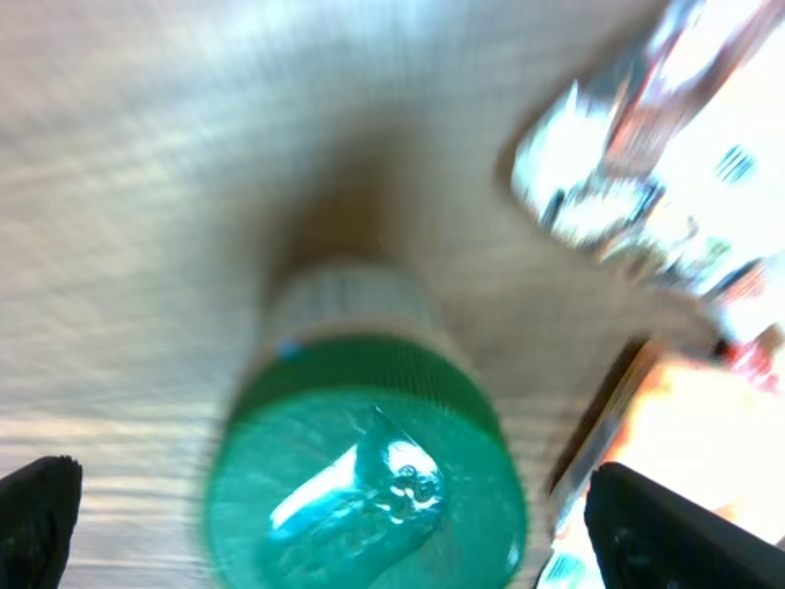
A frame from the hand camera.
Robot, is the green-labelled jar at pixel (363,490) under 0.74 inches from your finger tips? Yes.
